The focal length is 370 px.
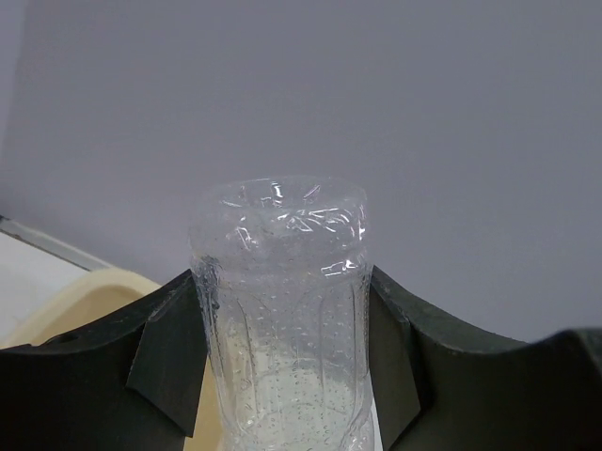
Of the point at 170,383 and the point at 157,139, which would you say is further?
the point at 157,139

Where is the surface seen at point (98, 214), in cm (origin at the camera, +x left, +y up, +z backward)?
(35.2, 2.8, -62.6)

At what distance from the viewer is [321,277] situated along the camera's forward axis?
0.14 meters

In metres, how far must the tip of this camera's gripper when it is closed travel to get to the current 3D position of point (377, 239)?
0.48

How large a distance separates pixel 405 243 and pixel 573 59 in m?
0.33

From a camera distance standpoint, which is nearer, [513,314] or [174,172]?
[174,172]

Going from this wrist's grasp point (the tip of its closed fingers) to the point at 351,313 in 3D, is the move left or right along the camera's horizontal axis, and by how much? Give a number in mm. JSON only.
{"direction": "right", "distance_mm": 24}

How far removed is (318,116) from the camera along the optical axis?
505mm

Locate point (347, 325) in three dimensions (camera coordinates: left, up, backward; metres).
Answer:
(-0.017, -0.036, -0.141)

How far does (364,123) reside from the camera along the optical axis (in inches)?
19.82

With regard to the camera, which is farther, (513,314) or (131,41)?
(513,314)

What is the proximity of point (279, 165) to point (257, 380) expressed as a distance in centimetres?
44.4

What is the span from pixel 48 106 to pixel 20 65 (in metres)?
0.06

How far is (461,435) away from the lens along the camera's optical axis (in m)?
0.06

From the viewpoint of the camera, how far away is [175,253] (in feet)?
2.19

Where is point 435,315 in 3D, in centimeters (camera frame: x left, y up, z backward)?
(-3.3, -2.1, -9.1)

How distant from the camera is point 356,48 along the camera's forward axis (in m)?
0.44

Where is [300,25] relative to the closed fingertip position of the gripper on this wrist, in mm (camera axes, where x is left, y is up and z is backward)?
(-2, 257, -280)

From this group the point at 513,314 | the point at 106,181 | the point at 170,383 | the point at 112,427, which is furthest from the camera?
the point at 513,314

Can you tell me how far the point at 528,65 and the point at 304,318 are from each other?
462mm

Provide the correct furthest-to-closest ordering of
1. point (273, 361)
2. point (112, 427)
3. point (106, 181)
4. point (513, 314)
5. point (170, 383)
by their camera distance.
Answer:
point (513, 314)
point (106, 181)
point (273, 361)
point (170, 383)
point (112, 427)

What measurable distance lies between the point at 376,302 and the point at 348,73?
0.41m

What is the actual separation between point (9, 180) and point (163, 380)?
681mm

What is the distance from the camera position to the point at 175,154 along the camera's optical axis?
55.2cm

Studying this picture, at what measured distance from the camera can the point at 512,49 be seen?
42.6 centimetres

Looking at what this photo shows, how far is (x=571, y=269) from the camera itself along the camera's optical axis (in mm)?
634

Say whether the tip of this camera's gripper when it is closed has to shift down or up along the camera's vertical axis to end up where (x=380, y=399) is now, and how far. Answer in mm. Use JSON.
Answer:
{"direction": "down", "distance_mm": 35}
